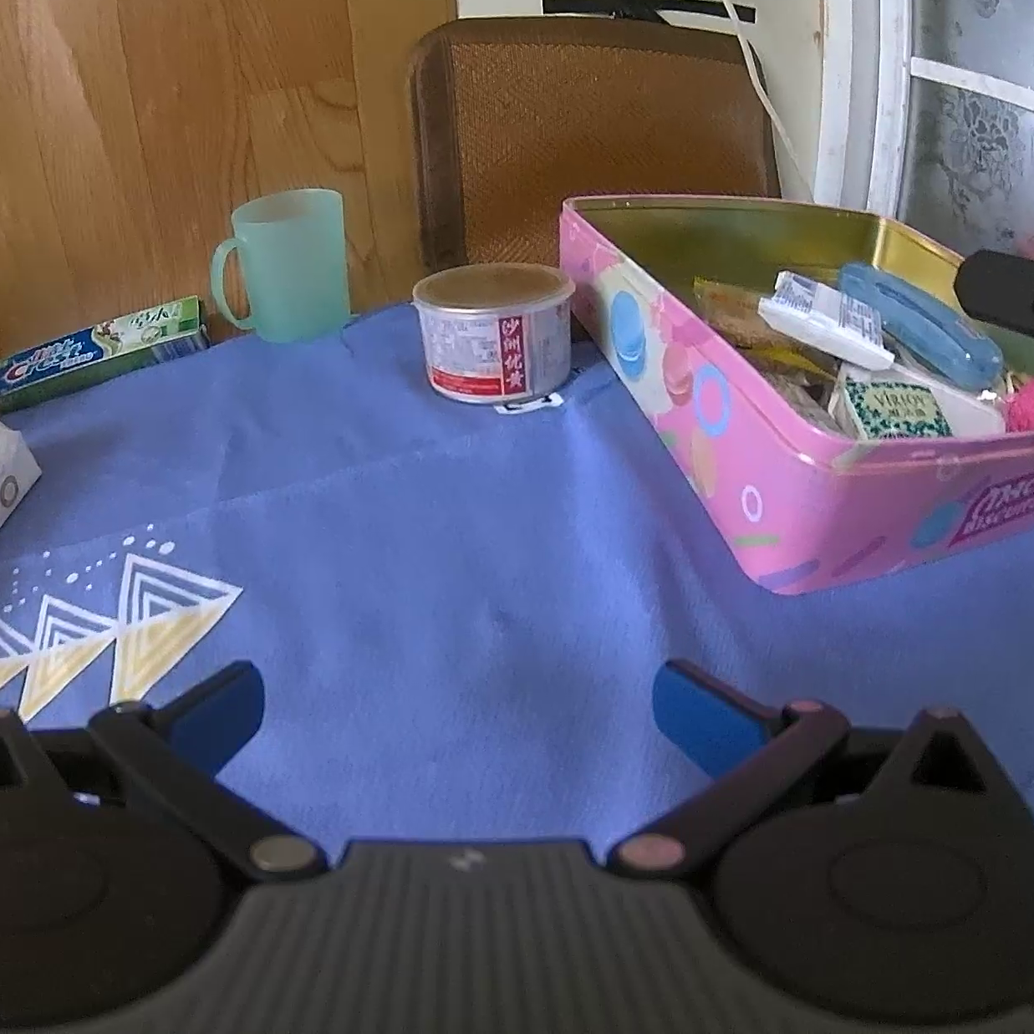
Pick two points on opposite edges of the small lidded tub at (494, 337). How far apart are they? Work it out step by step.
Actual size ≈ 7.8 cm
Opposite edges: (420, 334), (571, 334)
Size in the image = 571 - 420 = 151 px
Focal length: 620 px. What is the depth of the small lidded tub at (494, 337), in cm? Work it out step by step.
Distance from the camera = focal length · actual size / size in the image = 620 · 7.8 / 151 = 32.0 cm
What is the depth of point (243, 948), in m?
0.042
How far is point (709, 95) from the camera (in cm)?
44.3
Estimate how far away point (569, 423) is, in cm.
28.6
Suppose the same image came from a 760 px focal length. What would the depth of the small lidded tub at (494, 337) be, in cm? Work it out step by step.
Distance from the camera = focal length · actual size / size in the image = 760 · 7.8 / 151 = 39.3 cm
